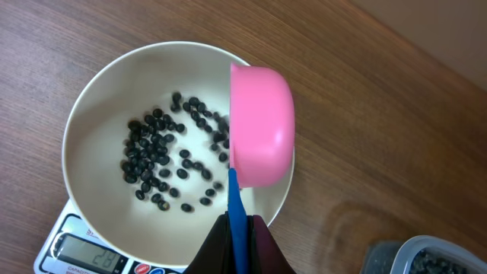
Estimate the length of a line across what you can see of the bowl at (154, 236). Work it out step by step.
Actual size ~ 15.5 cm
Opposite edges: (132, 257), (164, 43)
Size in pixels = sqrt((164 - 132)**2 + (257 - 43)**2) = 216 px
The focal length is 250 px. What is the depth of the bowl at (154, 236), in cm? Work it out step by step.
Depth = focal length * actual size / size in pixels = 250 * 15.5 / 216 = 17.9 cm
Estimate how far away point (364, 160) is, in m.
0.345
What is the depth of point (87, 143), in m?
0.183
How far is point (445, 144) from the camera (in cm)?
38.9
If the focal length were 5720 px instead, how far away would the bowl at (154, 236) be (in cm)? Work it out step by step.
Depth = focal length * actual size / size in pixels = 5720 * 15.5 / 216 = 410.5 cm
